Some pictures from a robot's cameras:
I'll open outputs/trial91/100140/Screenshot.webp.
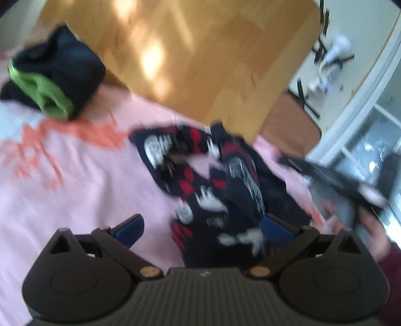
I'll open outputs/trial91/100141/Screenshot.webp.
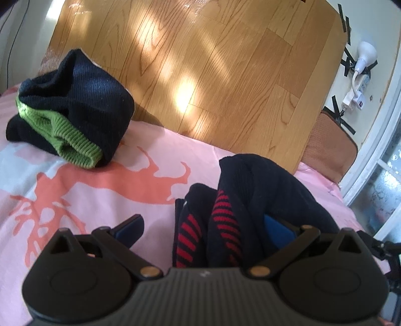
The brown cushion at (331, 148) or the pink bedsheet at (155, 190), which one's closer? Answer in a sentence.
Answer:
Of the pink bedsheet at (155, 190) and the brown cushion at (331, 148), nearest the camera position is the pink bedsheet.
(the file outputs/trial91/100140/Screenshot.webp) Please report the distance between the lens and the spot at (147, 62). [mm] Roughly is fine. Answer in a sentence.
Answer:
The spot at (147, 62) has a depth from the camera of 402mm.
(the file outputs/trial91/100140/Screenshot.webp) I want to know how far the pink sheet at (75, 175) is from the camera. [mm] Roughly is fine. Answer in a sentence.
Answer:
The estimated depth of the pink sheet at (75, 175) from the camera is 168mm.
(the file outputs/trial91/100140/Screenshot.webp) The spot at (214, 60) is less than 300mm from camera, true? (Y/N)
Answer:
N
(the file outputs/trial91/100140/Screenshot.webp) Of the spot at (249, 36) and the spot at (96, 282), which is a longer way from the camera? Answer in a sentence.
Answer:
Out of the spot at (249, 36) and the spot at (96, 282), the one further from the camera is the spot at (249, 36).
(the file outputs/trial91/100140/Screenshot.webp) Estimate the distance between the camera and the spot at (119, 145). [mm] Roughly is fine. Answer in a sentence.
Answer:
The picture puts the spot at (119, 145) at a depth of 250mm.
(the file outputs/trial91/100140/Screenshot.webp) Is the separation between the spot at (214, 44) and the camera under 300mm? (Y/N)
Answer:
N
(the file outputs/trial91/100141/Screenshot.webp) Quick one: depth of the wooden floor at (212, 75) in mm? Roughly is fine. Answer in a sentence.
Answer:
The wooden floor at (212, 75) sits 386mm from the camera.
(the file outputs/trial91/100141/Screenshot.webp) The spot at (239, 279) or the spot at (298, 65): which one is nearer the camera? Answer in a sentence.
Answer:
Looking at the spot at (239, 279) and the spot at (298, 65), the camera sits closer to the spot at (239, 279).
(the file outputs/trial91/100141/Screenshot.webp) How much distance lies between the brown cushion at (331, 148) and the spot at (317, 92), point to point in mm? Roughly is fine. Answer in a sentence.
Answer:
The brown cushion at (331, 148) and the spot at (317, 92) sit about 218mm from each other.
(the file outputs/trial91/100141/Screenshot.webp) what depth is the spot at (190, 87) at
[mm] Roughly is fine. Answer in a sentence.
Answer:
The picture puts the spot at (190, 87) at a depth of 395mm.
